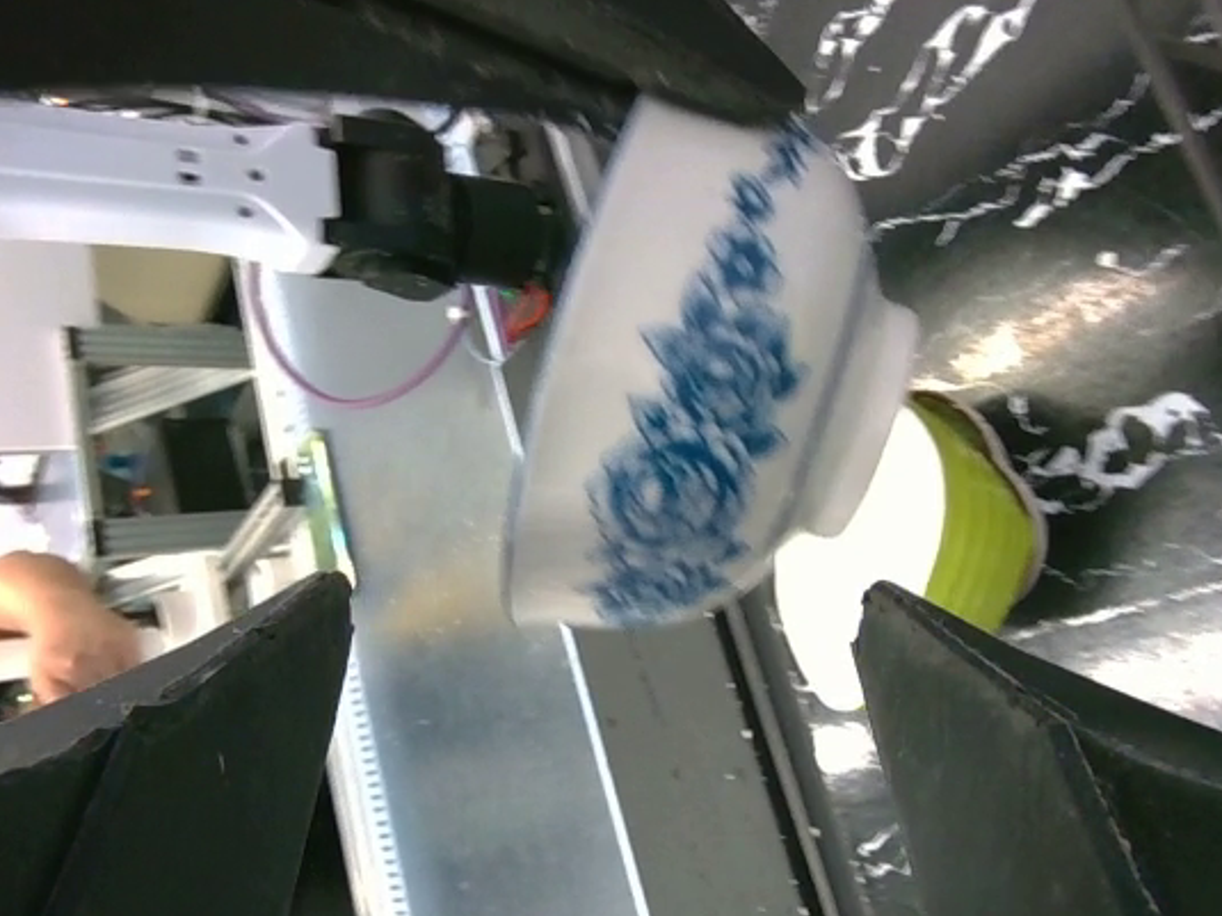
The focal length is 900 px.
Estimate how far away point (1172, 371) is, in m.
0.29
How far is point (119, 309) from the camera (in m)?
2.40
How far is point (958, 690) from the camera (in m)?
0.11
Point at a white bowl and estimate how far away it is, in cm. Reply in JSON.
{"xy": [722, 382], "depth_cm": 13.4}
